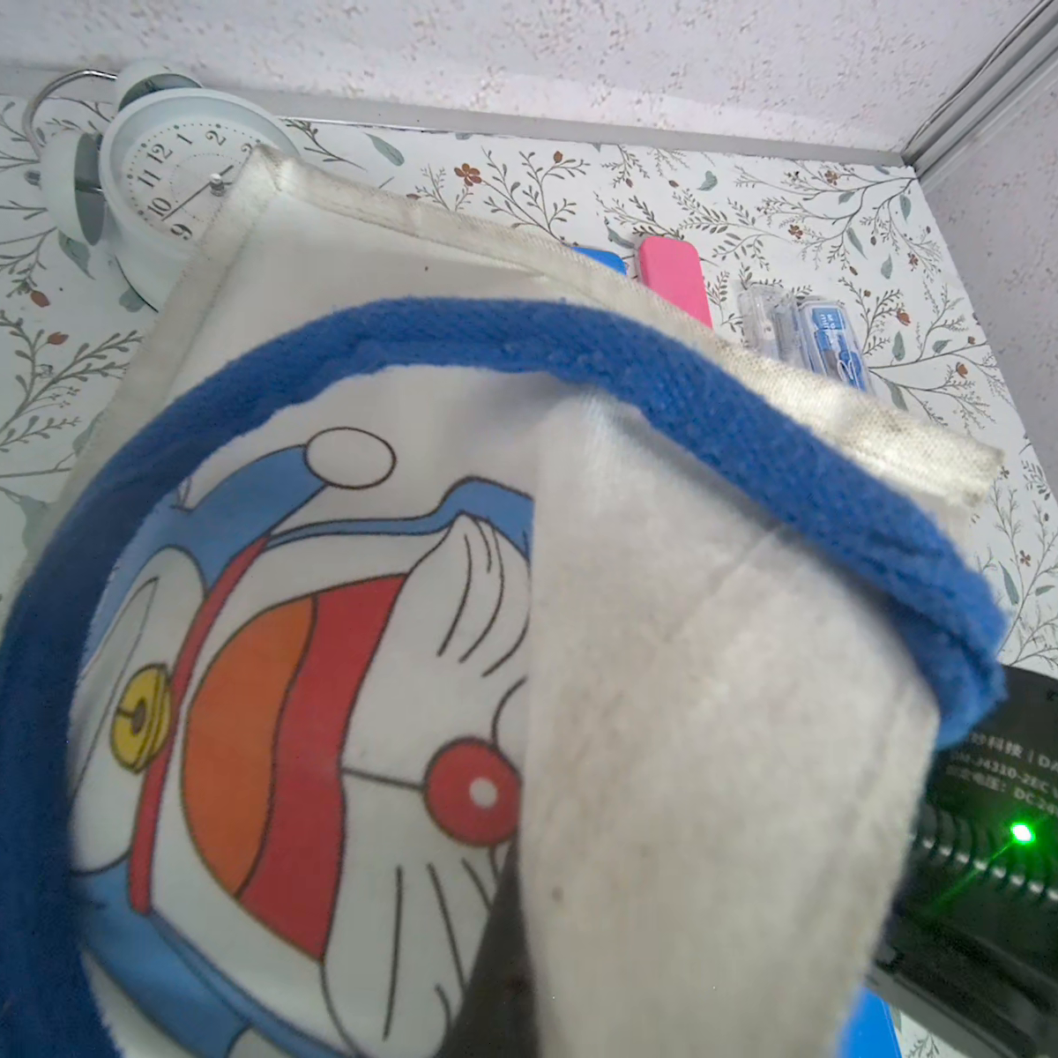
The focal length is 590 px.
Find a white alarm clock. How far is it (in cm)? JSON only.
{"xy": [135, 185], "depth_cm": 29.4}
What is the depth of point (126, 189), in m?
0.291
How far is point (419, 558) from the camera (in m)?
0.131
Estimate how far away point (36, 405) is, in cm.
29.2
